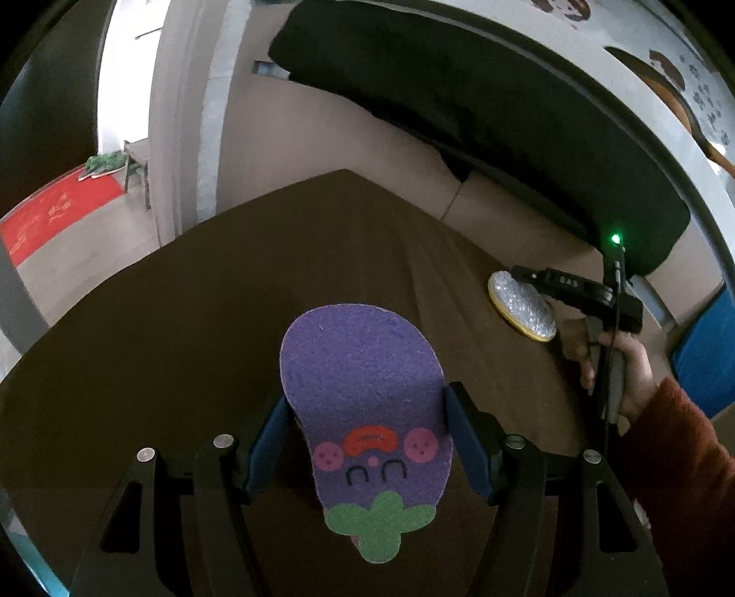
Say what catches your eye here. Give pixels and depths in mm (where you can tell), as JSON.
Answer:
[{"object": "purple eggplant-shaped felt sponge", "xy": [363, 381], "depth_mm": 107}, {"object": "red mat", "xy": [51, 216]}, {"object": "brown table", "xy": [184, 331], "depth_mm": 149}, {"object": "black cloth-covered sofa", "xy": [460, 106], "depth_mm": 255}]

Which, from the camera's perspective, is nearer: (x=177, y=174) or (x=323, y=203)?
(x=323, y=203)

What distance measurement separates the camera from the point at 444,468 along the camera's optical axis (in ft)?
0.329

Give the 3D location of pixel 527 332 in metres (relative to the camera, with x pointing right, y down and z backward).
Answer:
(0.174, 0.024, -0.273)

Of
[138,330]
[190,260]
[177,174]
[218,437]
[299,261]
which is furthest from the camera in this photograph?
[177,174]

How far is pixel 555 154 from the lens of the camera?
0.777 feet

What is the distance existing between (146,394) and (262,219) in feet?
0.603

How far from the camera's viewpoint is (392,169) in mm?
374

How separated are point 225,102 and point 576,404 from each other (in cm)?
77.2

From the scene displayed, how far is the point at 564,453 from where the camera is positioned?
0.626ft

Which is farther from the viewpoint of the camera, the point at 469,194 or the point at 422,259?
the point at 469,194

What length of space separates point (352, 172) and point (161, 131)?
434 millimetres

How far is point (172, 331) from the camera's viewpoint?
146 mm

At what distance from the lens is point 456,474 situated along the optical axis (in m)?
0.152

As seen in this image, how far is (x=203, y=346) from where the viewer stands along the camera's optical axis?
0.149 metres

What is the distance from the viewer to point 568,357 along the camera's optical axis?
27.0 cm

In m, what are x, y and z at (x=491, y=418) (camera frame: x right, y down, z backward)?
(0.043, 0.038, -0.087)
